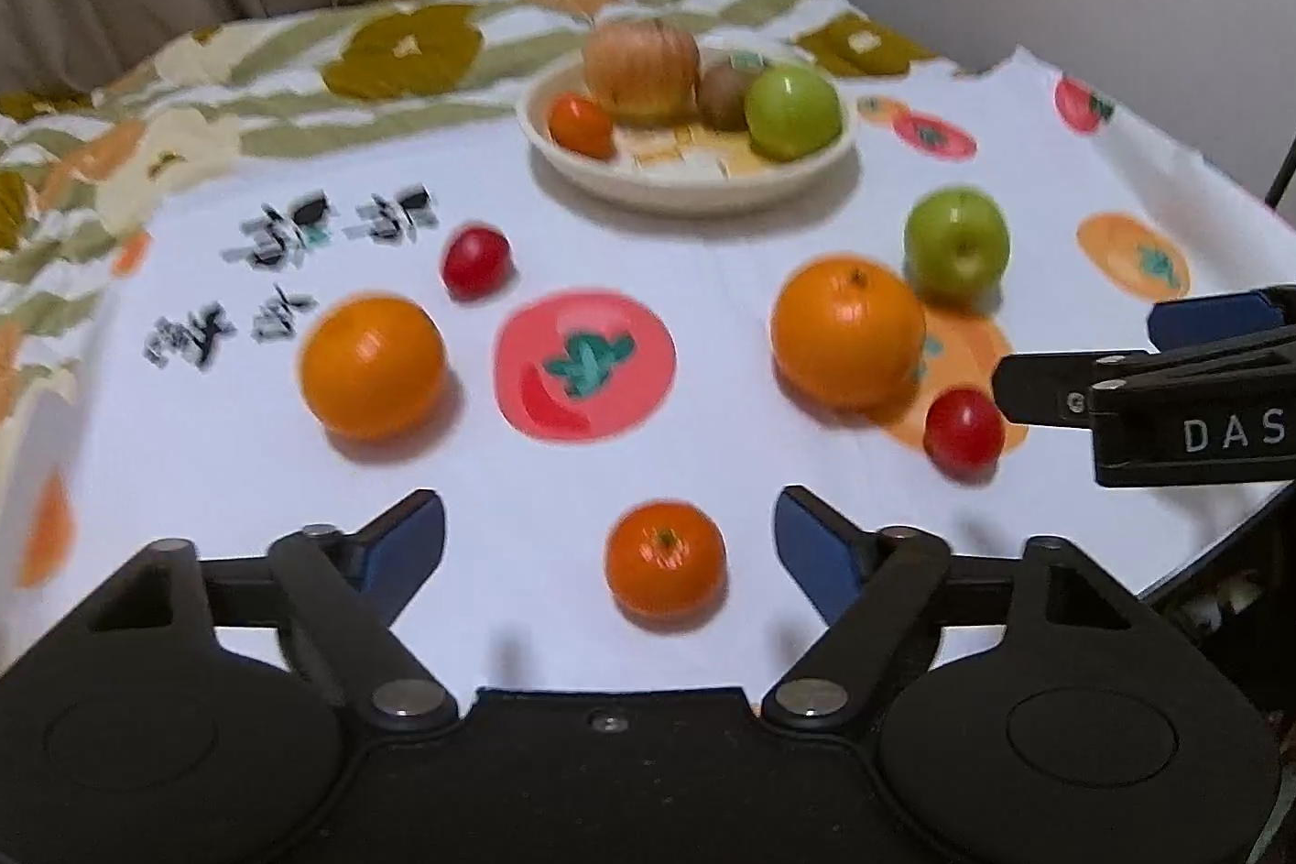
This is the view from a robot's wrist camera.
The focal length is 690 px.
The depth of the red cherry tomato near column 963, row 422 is 222 mm.
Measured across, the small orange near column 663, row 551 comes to 35 mm.
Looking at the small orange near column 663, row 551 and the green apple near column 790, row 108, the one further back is the green apple.
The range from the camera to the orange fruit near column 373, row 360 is 233 mm.
